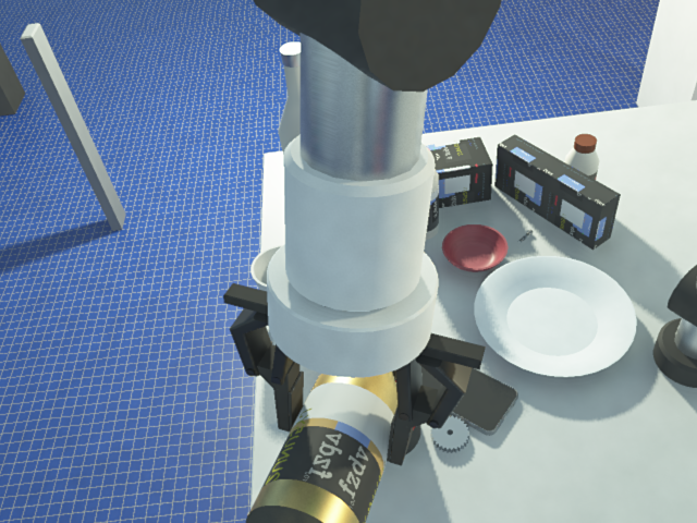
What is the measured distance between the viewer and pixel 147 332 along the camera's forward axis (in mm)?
1900

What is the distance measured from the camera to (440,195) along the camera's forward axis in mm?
1030

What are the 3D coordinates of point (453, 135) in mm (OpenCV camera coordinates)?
(182, -217, 1175)

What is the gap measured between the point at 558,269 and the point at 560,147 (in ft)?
0.962

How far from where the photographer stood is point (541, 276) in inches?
36.11

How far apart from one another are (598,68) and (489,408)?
2170 millimetres

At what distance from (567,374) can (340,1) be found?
0.678m

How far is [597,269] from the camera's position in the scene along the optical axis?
2.953 feet

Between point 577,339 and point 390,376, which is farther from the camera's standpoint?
point 577,339

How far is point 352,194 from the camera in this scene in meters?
0.252

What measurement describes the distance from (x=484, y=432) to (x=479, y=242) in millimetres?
307

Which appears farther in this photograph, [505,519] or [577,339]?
[577,339]

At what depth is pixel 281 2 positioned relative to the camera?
0.231 metres

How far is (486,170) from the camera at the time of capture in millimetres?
1006

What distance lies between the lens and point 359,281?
276mm

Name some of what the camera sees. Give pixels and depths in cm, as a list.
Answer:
- box (555, 191): 95.6 cm
- plate (554, 316): 87.6 cm
- bowl (475, 247): 97.6 cm
- gear (452, 439): 76.5 cm

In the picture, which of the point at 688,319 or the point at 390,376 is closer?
the point at 390,376

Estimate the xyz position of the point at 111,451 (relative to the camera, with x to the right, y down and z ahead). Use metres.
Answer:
(-0.573, 0.460, 1.648)
